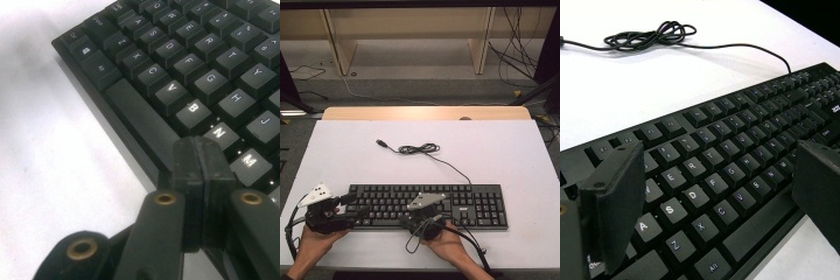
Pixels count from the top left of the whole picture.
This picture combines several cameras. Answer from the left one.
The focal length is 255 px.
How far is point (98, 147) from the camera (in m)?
0.148
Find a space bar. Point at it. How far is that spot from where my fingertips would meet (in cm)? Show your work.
Where the fingertips would meet: pixel (191, 154), depth ≈ 11.2 cm
Space bar: pixel (135, 110), depth ≈ 13.5 cm
Forward = object depth - fingertip depth = 13.5 - 11.2 = 2.3 cm
Right of the fingertips ≈ -2.8 cm
Down from the fingertips ≈ -2.2 cm
Distance = √(forward² + right² + down²) = √(2.3² + (-2.8)² + (-2.2)²) = 4.2 cm
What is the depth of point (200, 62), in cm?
14.1
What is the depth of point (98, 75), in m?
0.154
